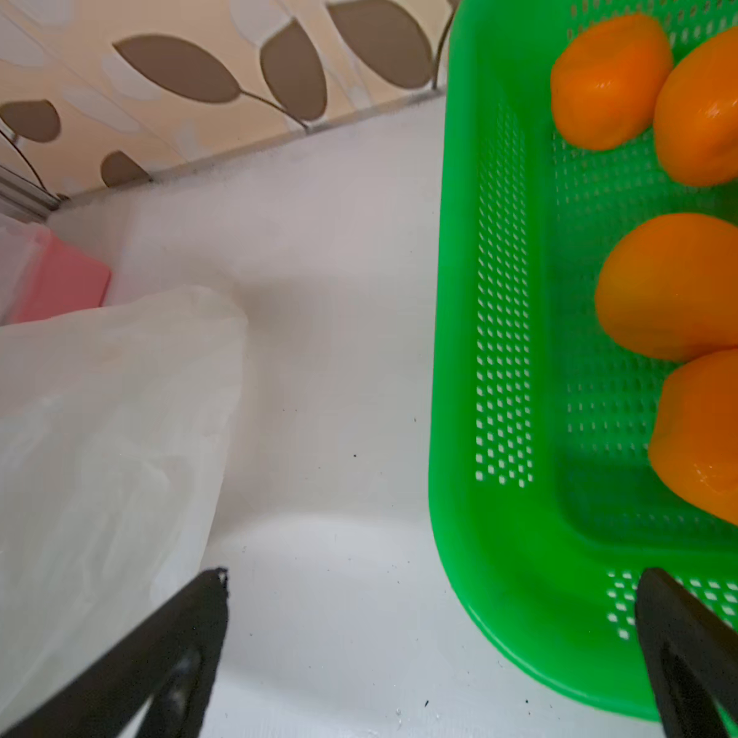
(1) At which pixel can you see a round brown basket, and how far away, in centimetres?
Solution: not in view
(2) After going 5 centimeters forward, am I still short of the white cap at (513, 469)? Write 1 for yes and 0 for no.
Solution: no white cap visible
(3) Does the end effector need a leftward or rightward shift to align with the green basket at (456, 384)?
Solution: right
